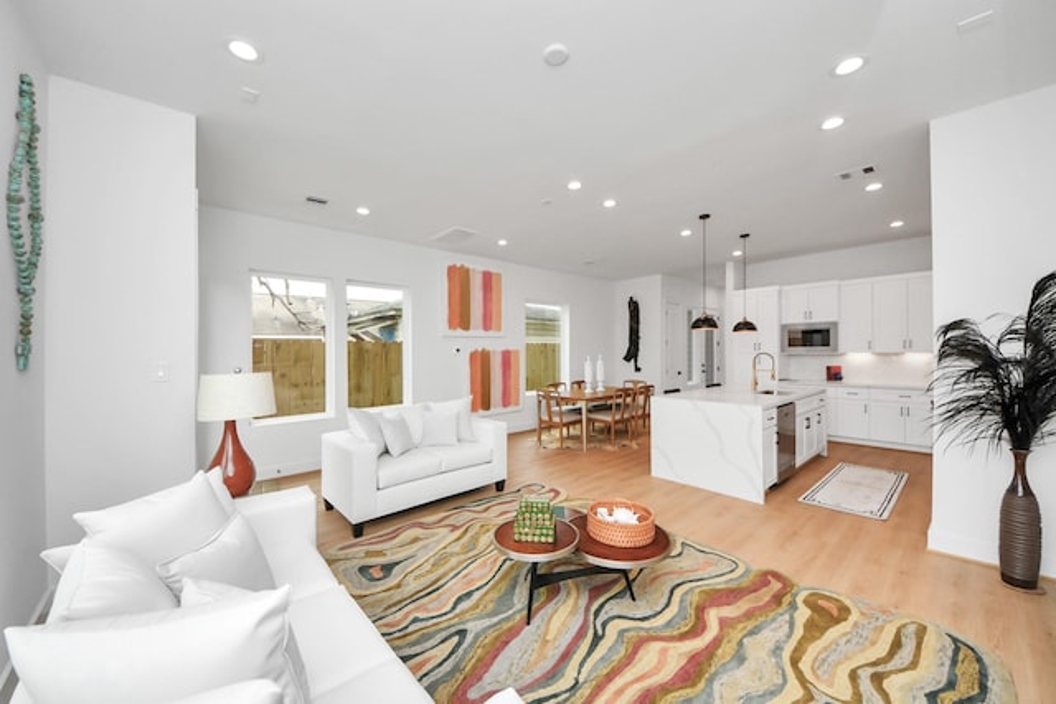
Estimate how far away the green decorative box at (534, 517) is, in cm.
219.7
